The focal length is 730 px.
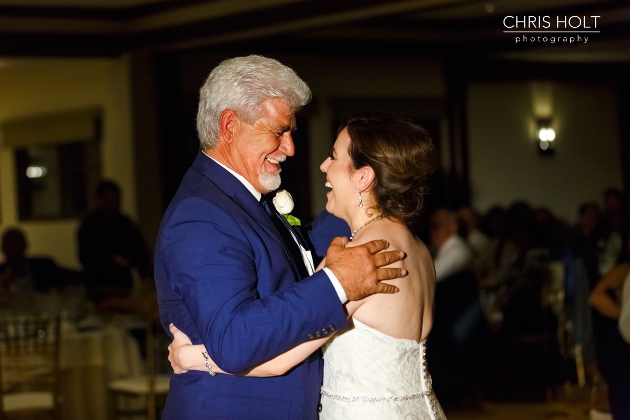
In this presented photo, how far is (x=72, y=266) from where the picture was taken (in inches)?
357

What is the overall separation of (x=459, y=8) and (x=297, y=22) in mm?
2139

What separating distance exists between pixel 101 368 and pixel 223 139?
3503 mm

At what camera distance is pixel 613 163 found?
10539 mm

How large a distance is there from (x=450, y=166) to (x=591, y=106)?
289 cm

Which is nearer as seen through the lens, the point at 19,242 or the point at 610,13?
the point at 19,242

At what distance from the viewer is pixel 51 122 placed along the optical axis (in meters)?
9.27

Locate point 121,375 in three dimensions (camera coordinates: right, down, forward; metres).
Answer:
(-1.32, 1.13, 4.96)

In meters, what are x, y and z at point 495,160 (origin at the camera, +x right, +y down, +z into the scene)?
(2.37, -0.65, 9.55)

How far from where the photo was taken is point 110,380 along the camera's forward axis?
491 centimetres

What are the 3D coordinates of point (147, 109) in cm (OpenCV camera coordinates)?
(-172, -103, 749)

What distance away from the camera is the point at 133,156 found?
7.52 metres

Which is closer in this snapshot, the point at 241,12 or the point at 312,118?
the point at 241,12

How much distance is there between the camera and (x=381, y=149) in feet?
5.93

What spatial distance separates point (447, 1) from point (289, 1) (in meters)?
1.39

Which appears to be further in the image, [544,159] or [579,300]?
[544,159]

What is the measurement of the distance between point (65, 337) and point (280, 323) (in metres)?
3.74

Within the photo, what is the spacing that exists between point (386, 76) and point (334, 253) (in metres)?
7.36

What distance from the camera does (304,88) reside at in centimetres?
182

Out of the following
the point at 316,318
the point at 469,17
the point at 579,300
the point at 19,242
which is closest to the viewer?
the point at 316,318

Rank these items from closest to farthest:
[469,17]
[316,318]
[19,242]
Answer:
[316,318]
[19,242]
[469,17]

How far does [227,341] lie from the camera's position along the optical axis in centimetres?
144

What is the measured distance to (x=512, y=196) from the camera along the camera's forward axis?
9727 mm
